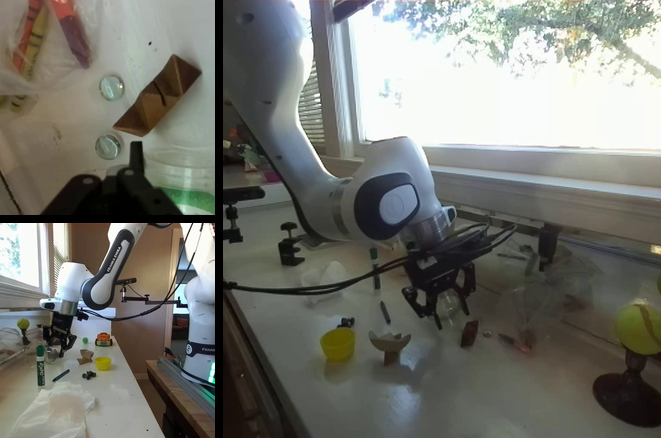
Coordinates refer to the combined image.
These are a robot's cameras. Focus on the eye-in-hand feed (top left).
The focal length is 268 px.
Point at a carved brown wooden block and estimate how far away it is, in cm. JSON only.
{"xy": [159, 97], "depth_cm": 16.6}
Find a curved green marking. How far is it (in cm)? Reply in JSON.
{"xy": [193, 197], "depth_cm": 19.2}
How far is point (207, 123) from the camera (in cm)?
18.0
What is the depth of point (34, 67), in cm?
20.0
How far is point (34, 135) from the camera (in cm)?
22.4
